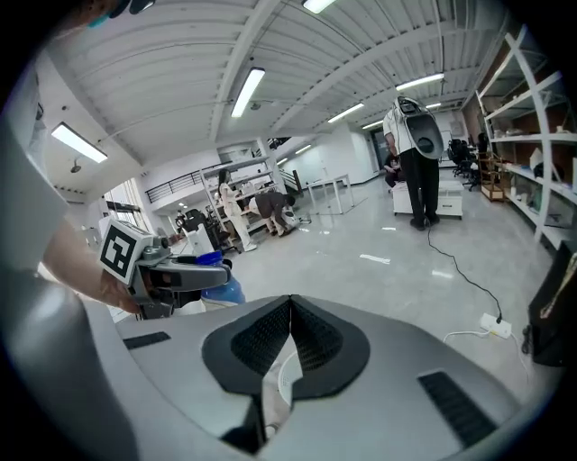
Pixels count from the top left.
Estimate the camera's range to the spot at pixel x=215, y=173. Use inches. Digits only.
117
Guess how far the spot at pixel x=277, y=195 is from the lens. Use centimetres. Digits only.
261
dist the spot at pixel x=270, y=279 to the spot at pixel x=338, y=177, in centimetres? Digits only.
230
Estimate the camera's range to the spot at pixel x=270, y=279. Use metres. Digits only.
1.49
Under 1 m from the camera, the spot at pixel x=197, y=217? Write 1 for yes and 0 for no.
0
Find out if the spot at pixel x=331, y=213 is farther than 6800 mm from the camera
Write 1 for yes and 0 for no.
0
